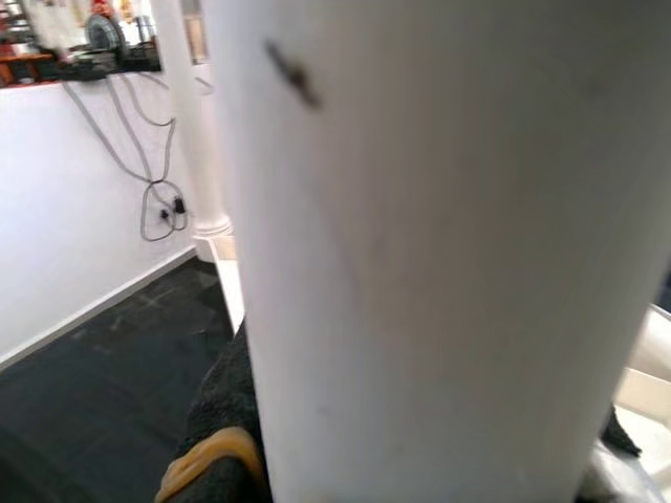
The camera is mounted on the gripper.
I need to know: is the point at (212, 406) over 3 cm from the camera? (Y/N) Y
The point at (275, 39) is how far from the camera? 4.4 cm
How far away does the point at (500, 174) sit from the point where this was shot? 4.3 cm
